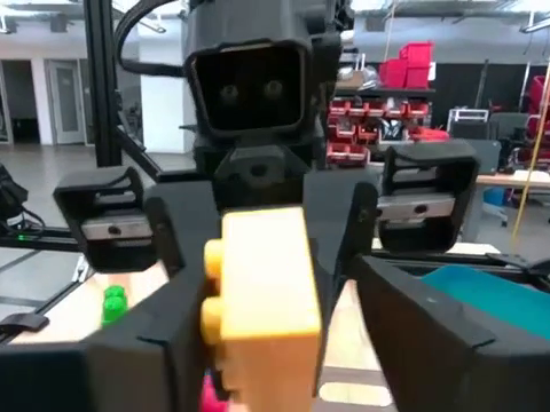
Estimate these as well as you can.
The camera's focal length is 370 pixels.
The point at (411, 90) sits 2.0 metres from the camera.
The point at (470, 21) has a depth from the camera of 4.3 metres.
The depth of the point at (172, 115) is 4.8 metres.
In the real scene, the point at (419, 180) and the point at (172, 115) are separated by 5.0 metres, point to point.
